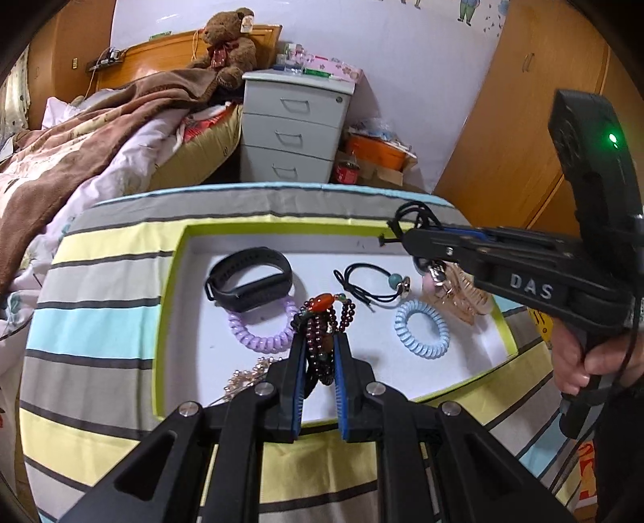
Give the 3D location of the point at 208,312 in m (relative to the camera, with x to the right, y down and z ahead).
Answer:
(-0.081, 0.026, 0.170)

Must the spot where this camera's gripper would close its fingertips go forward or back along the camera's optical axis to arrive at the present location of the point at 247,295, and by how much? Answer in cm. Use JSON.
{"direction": "forward", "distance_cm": 2.9}

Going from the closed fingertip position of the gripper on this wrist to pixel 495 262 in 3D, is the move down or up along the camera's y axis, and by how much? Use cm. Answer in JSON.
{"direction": "up", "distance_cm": 4.1}

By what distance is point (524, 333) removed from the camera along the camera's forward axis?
0.223 meters

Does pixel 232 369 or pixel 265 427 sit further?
pixel 232 369

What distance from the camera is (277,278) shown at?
171 millimetres

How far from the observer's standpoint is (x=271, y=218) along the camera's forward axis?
250mm

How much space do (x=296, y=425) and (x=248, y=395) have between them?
0.019 metres

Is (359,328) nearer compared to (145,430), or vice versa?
(145,430)

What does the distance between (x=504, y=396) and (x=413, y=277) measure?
15.9 centimetres

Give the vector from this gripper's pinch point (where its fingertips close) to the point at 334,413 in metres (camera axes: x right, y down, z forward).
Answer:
(0.010, 0.054, 0.012)

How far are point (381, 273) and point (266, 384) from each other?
0.173 meters

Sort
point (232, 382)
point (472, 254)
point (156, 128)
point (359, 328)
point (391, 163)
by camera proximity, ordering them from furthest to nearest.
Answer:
point (391, 163)
point (156, 128)
point (359, 328)
point (232, 382)
point (472, 254)

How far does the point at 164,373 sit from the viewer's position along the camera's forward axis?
4.60 inches

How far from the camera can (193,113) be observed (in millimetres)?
659

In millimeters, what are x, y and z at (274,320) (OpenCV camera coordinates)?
(-32, 32, 177)

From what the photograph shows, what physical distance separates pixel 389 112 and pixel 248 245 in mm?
1264

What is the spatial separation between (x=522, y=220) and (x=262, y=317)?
774 millimetres

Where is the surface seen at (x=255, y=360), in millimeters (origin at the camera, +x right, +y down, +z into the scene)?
(-42, 56, 155)

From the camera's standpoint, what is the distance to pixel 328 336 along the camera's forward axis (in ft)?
0.373

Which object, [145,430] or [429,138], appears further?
[429,138]

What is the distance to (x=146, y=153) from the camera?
0.422 m

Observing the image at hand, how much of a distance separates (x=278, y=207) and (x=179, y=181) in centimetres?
54.7

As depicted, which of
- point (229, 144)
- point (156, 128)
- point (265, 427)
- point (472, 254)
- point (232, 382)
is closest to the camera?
point (265, 427)

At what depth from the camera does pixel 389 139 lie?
1080mm

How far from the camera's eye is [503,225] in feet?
2.091

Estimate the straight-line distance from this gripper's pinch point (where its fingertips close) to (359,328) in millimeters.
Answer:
66
